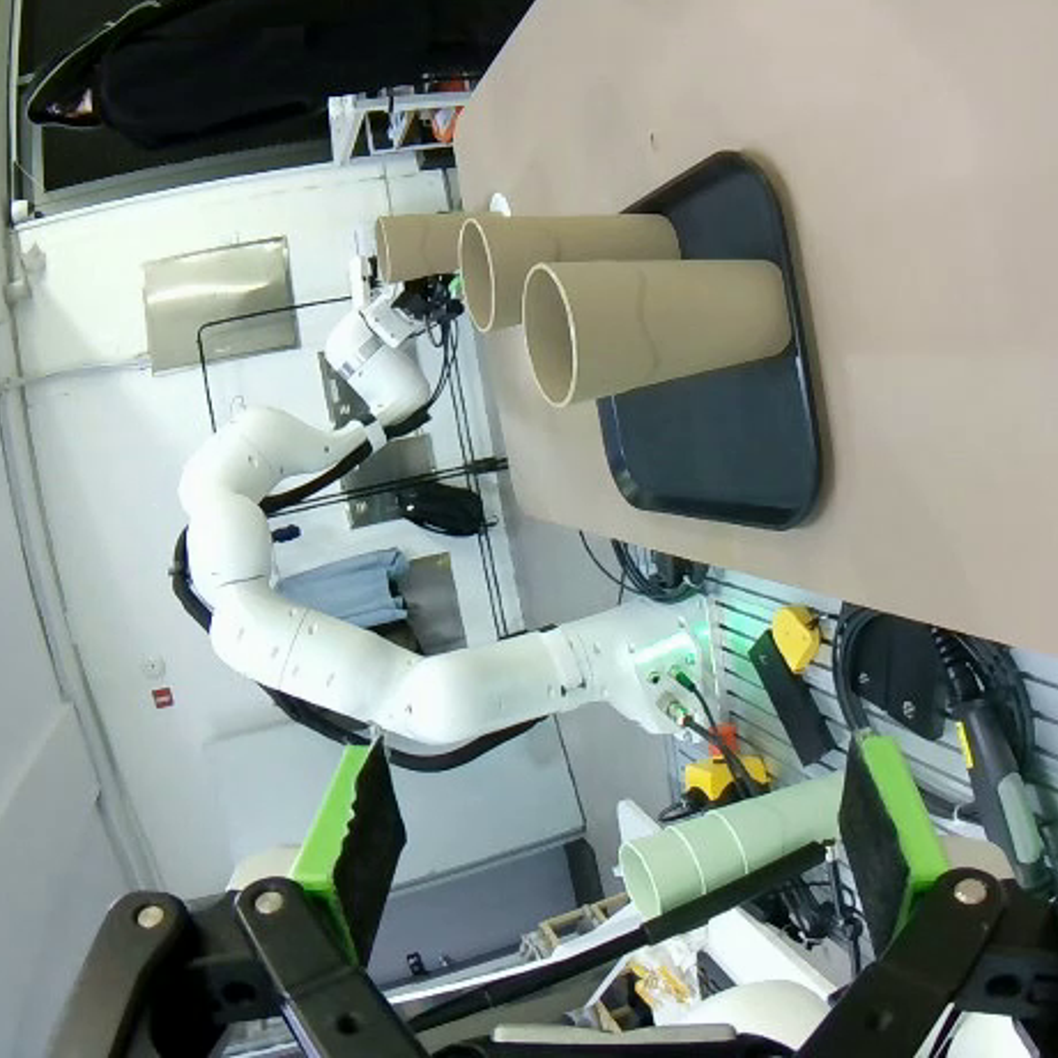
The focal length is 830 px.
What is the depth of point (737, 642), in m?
0.984
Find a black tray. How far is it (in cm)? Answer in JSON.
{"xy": [748, 447], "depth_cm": 60.6}
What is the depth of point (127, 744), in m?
3.860
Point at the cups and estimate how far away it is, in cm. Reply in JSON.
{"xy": [645, 325], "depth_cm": 46.6}
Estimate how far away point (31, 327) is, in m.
3.575
